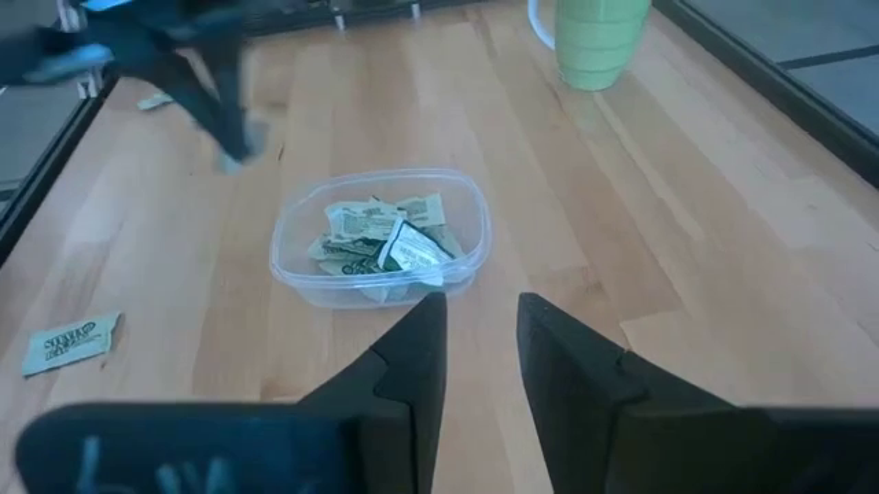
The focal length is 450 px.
If you scatter-plot the objects' pixel coordinates on matplotlib's default y-up axes without inverting them, which of the green mug or the whitish packet located at (74, 342) is plotted higher?
A) the green mug B) the whitish packet

B

In a left-right flipped copy of this picture, which side would the whitish packet located at (74, 342) be on relative to the green mug, right or left?
A) left B) right

B

If the green mug were slid sideways to the nearer side edge of the photo, which edge would it reach, right or left?
A) left B) right

B

If the photo were read like a map with north at the top, which of the whitish packet located at (74, 342) or the green mug would be further south?
A) the green mug B) the whitish packet

B

If you cut the picture in two and binned the half without the whitish packet located at (74, 342), which half, left or right, did you bin?
A) left B) right

B

